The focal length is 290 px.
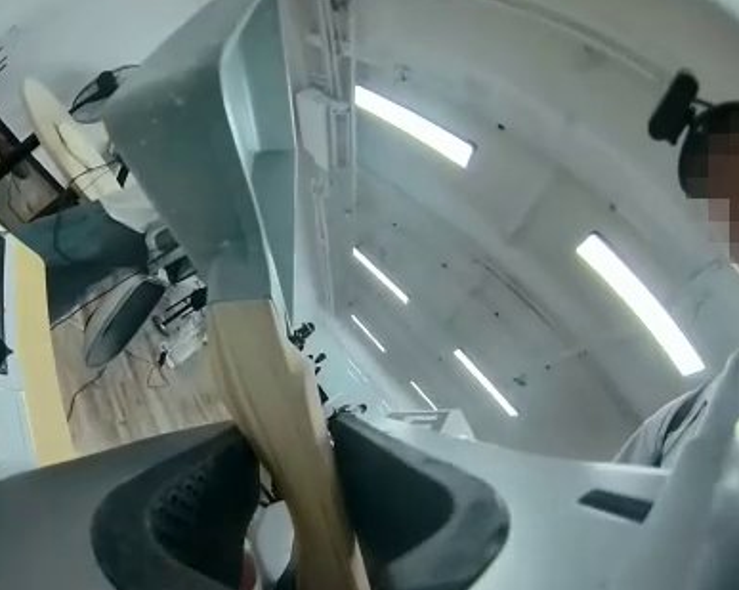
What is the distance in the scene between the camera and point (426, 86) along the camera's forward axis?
7.205 ft

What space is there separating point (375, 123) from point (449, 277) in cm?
230.3

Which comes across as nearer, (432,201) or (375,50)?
(375,50)

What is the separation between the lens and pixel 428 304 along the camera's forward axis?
507.5 centimetres

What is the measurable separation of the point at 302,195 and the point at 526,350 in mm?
3900

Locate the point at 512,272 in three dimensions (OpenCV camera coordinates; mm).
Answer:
(1538, -231, 3104)

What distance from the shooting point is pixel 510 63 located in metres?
1.64

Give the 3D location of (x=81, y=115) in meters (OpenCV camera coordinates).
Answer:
(-2.108, -1.419, 1.254)

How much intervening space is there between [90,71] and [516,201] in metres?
3.85

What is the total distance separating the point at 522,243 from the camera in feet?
9.08

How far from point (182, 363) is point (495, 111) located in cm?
363.8

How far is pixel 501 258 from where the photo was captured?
3101mm

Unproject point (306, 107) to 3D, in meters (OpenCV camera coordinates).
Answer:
(-0.624, -2.159, 2.899)

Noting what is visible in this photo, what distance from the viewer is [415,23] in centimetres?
177.0

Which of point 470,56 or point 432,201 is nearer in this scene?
point 470,56

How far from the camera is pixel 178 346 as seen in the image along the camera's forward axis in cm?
251.4

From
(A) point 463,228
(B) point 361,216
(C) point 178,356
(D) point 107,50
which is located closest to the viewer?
(D) point 107,50

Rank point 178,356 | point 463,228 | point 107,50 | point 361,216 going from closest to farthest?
point 107,50 → point 178,356 → point 463,228 → point 361,216

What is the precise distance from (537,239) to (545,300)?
74.1cm

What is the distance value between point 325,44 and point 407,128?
1296 millimetres

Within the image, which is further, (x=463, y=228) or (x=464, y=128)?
(x=463, y=228)

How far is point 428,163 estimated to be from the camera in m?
2.94

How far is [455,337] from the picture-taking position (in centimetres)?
500.4
